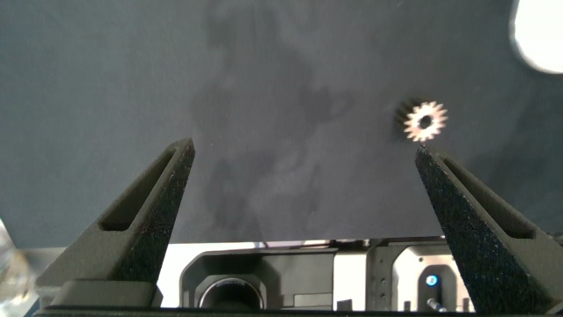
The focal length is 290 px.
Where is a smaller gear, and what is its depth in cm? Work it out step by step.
Position in the image: (420, 115)
Opposite edges: (397, 121), (444, 121)
Span in pixels = 444 - 397 = 47 px
Physical span ≈ 4.5 cm
Distance from the camera = focal length · physical span / span in pixels = 290 · 4.5 / 47 = 27.8 cm
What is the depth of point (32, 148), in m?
0.282
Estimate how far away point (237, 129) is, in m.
0.294
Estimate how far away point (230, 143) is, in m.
0.301
